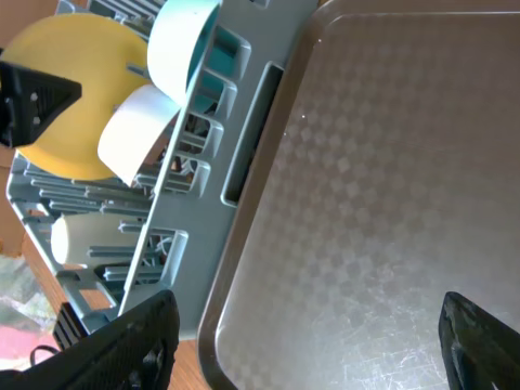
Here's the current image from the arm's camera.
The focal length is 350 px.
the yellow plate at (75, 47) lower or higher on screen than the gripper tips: higher
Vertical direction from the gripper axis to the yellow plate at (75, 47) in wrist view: up
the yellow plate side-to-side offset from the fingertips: left: 22 cm
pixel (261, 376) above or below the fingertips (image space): below
